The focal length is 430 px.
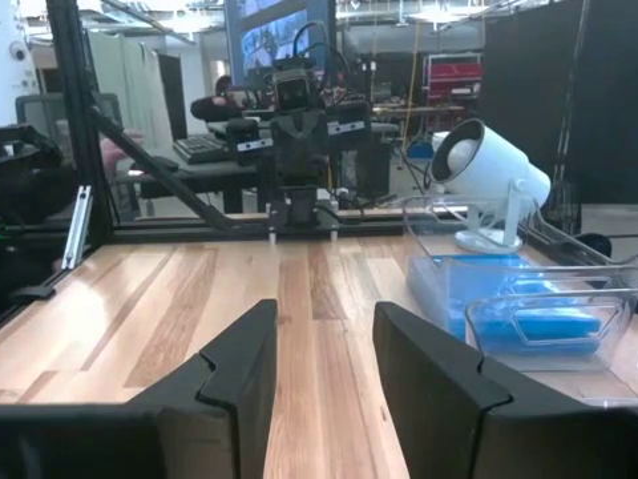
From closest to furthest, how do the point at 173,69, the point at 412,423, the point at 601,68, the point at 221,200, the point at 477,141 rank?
the point at 412,423 < the point at 477,141 < the point at 221,200 < the point at 601,68 < the point at 173,69

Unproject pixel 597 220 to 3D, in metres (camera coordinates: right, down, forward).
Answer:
(2.311, -0.159, 3.758)

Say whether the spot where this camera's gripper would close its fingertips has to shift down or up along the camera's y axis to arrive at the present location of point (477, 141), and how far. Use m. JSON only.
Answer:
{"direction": "up", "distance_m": 0.164}

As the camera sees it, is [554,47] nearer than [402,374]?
No

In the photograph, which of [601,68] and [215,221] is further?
[601,68]

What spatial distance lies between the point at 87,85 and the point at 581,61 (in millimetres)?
3800

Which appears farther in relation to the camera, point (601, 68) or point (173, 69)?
point (173, 69)

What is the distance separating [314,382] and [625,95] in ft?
13.371

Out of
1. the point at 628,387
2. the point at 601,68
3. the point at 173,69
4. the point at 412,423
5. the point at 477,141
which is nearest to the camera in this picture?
the point at 412,423

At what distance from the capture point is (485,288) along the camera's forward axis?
40.9 centimetres

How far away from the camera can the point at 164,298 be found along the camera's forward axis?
545 mm

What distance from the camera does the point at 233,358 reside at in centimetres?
7.1

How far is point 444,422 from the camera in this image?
0.071 metres

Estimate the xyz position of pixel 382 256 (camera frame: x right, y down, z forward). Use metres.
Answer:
(0.096, 0.026, 0.678)

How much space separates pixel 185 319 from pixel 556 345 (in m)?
0.386

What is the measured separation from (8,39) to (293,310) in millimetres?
4183

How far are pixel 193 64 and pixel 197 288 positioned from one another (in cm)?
451.1

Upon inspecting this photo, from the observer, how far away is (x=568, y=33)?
3458mm

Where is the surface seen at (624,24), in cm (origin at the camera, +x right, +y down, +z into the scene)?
(224.6, -158.6, 336.3)

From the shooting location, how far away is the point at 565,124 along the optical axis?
355.2 centimetres

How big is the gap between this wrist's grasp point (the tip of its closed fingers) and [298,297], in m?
0.444

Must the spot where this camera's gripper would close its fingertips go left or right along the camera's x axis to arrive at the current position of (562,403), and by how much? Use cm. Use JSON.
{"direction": "right", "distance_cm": 3.2}

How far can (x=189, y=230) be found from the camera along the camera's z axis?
0.764 m

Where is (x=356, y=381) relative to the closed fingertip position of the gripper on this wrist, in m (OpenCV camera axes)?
(0.031, 0.107, 0.280)

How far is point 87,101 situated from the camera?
672mm

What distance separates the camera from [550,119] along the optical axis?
3.613 m

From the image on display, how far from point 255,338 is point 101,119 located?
0.726m
